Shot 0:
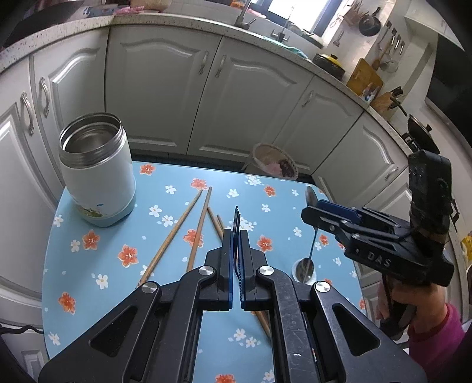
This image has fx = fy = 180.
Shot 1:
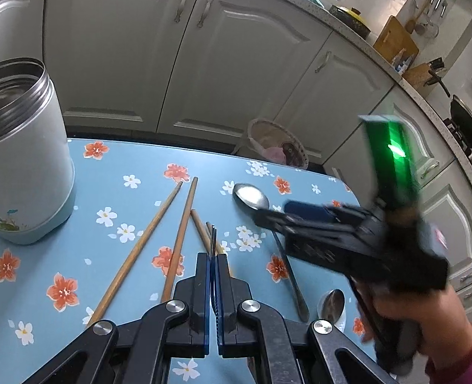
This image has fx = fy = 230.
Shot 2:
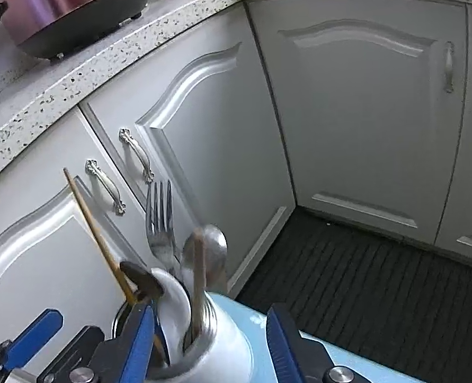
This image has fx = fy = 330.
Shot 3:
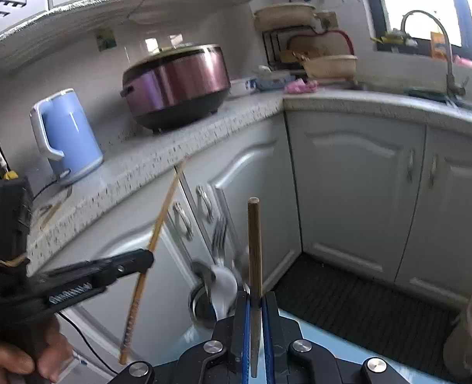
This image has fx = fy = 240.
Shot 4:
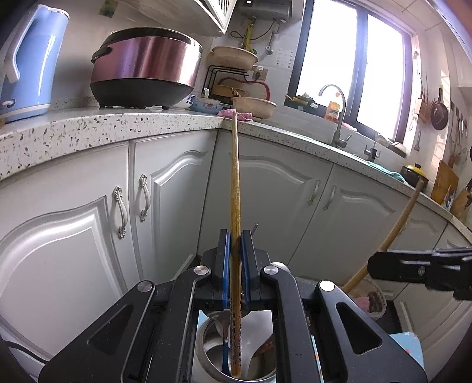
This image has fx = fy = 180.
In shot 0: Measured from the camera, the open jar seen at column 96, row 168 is 14 cm away.
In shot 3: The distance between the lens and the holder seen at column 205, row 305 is 30 cm.
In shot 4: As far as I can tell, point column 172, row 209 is 51 cm from the camera.
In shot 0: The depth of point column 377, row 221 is 16 cm.
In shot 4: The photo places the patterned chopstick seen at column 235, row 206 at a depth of 14 cm.
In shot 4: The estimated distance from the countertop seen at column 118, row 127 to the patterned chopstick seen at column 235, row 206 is 20 cm.
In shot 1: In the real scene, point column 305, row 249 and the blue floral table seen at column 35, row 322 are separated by 22 cm, point to point.
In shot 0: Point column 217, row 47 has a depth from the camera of 54 cm.
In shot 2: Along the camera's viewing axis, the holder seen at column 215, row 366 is 22 cm out.
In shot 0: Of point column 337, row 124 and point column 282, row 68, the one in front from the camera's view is point column 282, row 68.
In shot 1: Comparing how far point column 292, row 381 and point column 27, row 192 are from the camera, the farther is point column 27, row 192.
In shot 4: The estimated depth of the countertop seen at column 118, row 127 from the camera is 20 cm.
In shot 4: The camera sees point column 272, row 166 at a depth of 67 cm.
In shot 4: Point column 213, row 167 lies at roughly 73 cm from the camera.
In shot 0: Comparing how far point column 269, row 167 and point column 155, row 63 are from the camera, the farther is point column 269, row 167.
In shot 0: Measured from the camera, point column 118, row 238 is 21 cm away.
